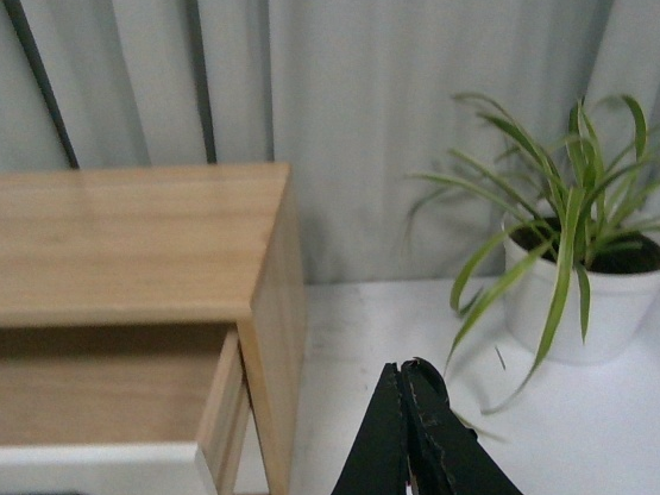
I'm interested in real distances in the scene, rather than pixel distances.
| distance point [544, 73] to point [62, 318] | 52.5cm |
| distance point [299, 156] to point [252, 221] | 20.3cm |
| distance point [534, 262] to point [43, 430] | 44.6cm |
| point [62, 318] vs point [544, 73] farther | point [544, 73] |
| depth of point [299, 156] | 57.5cm |
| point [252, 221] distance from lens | 39.3cm |
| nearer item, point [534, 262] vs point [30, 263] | point [30, 263] |
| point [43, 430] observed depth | 31.5cm |
